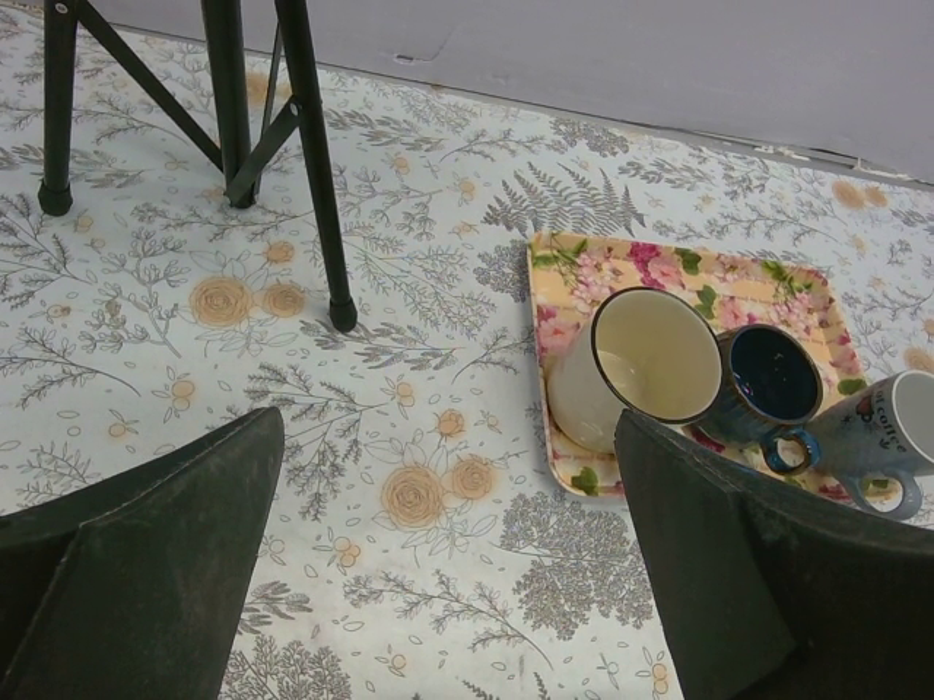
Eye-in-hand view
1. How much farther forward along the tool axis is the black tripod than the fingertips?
21.0 cm
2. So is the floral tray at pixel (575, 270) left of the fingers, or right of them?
right
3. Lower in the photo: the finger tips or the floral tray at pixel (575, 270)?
the finger tips
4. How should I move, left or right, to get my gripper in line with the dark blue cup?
right
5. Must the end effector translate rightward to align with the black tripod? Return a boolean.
false
